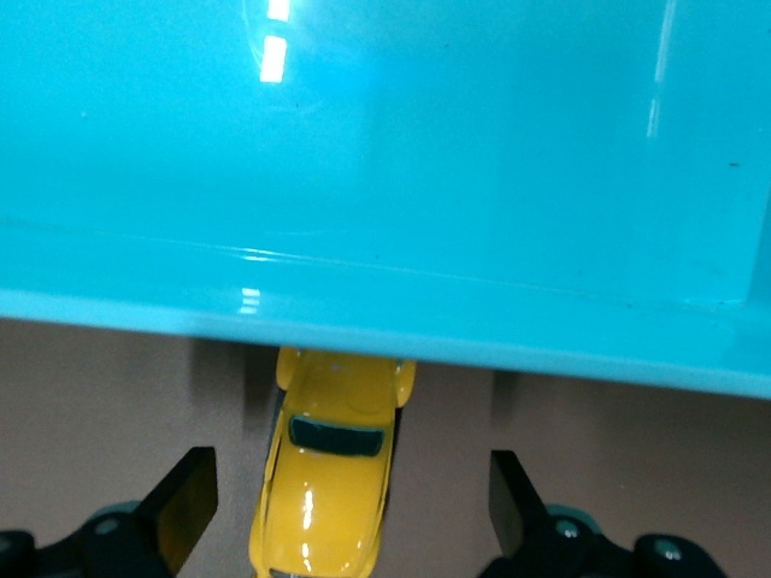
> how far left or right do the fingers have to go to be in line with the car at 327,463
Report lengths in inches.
0.3 inches to the left
